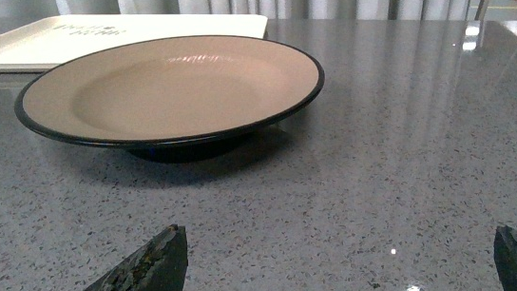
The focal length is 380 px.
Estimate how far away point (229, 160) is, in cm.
28.5
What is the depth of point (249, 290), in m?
0.183
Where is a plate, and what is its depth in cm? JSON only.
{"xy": [183, 90], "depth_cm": 35.0}
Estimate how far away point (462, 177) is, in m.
0.265
